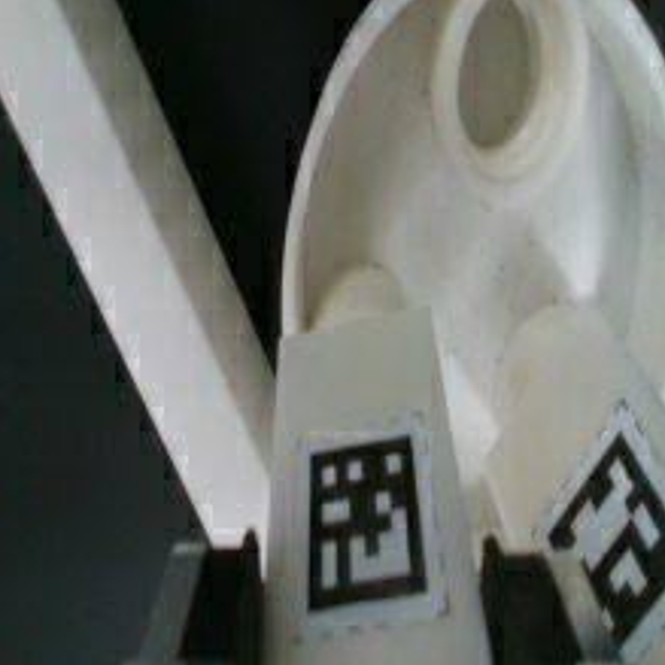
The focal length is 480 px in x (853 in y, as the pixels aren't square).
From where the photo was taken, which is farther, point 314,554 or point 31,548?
point 31,548

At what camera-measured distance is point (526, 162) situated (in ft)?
0.372

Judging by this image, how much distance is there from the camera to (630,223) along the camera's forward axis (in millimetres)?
126

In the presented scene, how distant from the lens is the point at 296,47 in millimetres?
138

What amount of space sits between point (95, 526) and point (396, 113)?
133 millimetres

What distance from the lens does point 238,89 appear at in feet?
0.463

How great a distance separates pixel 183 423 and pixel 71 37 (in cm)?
5.9

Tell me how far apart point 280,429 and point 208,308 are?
55 millimetres

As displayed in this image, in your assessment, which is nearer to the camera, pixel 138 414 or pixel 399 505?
pixel 399 505

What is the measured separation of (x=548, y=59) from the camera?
11.3 cm

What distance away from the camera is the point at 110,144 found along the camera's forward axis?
0.383 ft

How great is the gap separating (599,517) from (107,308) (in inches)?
4.62

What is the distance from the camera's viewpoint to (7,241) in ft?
0.504

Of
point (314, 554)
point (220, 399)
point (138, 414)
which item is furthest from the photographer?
point (138, 414)

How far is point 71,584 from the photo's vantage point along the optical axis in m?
0.179

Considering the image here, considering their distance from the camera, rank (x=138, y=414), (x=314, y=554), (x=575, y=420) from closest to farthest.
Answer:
1. (x=314, y=554)
2. (x=575, y=420)
3. (x=138, y=414)

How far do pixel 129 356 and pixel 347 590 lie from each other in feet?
0.276

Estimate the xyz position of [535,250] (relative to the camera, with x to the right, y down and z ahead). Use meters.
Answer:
(0.057, -0.013, 0.133)

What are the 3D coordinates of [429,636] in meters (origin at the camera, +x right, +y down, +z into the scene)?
(0.012, 0.022, 0.062)

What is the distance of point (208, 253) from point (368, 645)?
0.306ft

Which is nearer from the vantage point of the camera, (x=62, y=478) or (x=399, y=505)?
(x=399, y=505)

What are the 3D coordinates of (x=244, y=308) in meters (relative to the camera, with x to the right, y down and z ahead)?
(-0.027, -0.004, 0.148)

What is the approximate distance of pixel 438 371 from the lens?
3.18 inches
